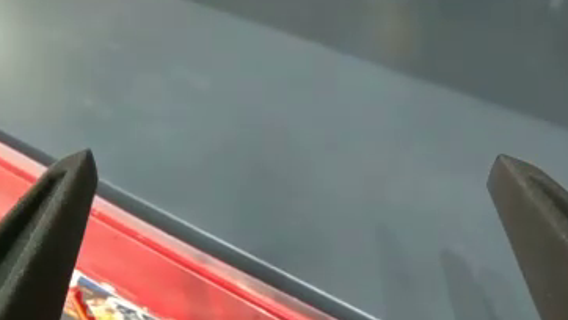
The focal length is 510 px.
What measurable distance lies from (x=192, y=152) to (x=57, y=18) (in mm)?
119

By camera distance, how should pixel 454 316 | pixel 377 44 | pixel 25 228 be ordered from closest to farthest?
pixel 25 228
pixel 454 316
pixel 377 44

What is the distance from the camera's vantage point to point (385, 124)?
24.2 cm

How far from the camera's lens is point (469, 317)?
191mm

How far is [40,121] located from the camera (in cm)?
22.2

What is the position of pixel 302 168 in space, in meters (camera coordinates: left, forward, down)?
(-0.007, 0.222, 0.004)

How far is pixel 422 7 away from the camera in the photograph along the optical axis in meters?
0.316

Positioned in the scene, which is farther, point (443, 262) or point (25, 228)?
point (443, 262)

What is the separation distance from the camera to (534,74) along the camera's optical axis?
0.912ft

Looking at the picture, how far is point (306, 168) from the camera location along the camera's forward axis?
0.728ft

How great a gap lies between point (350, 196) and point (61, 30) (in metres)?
0.172

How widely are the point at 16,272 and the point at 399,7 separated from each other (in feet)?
0.921

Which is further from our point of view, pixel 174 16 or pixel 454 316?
pixel 174 16

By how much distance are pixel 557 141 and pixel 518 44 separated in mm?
75

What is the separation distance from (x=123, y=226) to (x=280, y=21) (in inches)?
5.87

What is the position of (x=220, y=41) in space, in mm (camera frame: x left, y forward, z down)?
(34, 273, -62)

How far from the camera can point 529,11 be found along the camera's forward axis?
0.324m

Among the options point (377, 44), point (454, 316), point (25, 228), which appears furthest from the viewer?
point (377, 44)

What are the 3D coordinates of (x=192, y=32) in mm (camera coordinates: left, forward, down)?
(49, 275, -68)

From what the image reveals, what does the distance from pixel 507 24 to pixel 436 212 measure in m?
0.156

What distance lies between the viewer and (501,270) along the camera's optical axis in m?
0.204

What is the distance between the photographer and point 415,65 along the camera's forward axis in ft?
0.896
